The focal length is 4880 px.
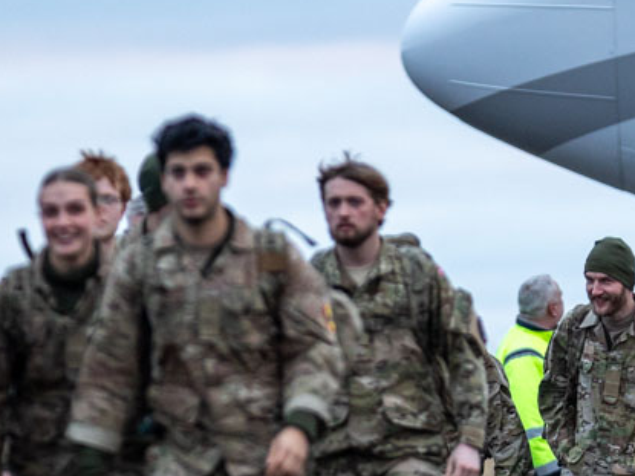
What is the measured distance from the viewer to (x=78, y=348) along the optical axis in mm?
14570

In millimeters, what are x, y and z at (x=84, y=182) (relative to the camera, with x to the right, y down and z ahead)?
(-693, -164, 14611)

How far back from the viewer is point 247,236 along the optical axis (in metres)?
14.0

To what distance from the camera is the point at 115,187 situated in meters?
18.1

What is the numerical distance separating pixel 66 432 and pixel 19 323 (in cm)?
71

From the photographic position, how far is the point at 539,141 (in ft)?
102

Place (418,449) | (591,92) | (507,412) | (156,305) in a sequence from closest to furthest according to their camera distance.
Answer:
(156,305) → (418,449) → (507,412) → (591,92)

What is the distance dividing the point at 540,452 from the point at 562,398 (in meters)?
5.87

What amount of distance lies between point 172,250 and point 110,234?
330cm

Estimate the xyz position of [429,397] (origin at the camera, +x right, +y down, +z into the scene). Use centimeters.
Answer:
(38, 54, 1669)

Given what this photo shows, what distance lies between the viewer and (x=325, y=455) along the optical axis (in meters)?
16.7

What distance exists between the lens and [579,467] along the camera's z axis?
1969cm

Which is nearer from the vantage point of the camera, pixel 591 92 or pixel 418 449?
pixel 418 449

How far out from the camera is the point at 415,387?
1665 centimetres

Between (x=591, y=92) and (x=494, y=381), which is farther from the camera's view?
(x=591, y=92)

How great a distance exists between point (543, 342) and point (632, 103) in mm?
4690

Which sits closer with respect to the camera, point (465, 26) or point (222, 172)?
point (222, 172)

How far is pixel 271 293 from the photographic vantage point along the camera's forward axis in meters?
13.8

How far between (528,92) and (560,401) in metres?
10.7

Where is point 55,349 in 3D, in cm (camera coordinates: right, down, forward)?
(-78, 33, 1466)

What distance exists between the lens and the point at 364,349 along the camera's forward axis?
16657 mm

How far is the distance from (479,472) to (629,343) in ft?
10.3

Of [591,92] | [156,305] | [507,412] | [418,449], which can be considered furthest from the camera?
[591,92]
